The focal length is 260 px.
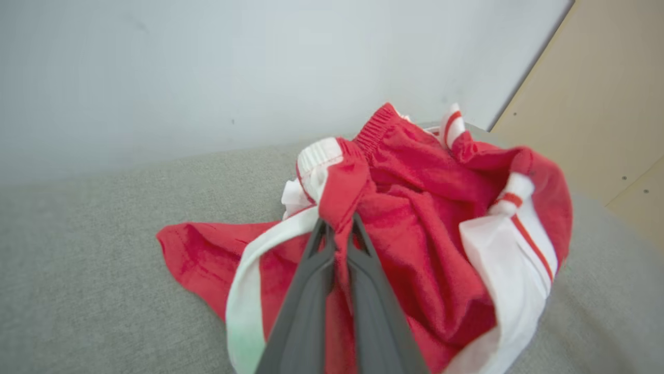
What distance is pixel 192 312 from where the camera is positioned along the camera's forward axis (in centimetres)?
16.0

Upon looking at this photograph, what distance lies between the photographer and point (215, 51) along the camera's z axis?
398mm

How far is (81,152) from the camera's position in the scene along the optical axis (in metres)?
0.388

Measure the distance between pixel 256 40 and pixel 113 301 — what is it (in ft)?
1.332

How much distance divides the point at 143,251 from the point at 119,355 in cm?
7.3

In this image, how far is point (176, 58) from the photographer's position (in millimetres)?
377

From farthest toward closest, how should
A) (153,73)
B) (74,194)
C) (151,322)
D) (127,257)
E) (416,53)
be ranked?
1. (416,53)
2. (153,73)
3. (74,194)
4. (127,257)
5. (151,322)

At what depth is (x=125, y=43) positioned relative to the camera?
0.335 metres

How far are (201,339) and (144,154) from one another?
1.354ft

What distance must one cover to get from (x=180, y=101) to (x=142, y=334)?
37.7cm

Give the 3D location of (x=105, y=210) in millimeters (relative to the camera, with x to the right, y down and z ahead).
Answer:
(-200, 26, 220)

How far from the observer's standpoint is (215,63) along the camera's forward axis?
1.341ft

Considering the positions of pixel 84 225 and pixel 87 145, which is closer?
pixel 84 225

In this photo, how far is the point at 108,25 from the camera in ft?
1.027

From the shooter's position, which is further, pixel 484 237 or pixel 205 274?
pixel 205 274

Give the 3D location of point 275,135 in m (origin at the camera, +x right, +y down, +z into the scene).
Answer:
(-0.120, -0.100, 0.560)

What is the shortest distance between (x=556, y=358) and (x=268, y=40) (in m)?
0.525

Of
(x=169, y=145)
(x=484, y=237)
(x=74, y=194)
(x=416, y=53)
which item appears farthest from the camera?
(x=416, y=53)

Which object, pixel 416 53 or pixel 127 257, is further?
pixel 416 53

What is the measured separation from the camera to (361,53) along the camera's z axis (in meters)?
0.535

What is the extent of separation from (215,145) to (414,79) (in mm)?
505

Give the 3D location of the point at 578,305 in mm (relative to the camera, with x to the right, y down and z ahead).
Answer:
(227, 113, 218)

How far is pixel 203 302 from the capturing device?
0.165 m
